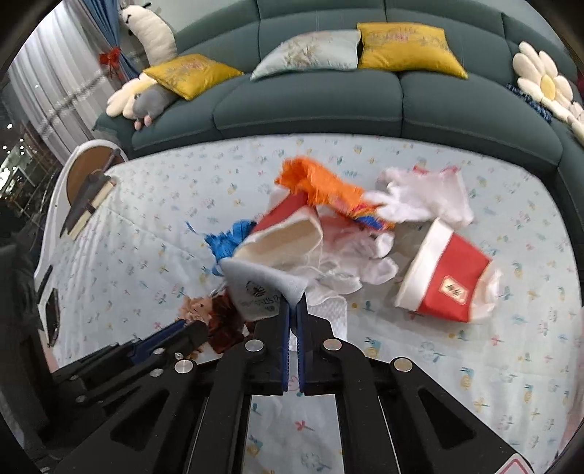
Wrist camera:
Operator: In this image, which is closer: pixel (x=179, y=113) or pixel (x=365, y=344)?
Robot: pixel (x=365, y=344)
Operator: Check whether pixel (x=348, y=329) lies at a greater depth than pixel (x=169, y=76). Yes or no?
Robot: No
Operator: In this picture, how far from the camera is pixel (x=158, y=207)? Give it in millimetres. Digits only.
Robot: 344
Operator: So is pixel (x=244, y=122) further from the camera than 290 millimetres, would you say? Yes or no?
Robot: Yes
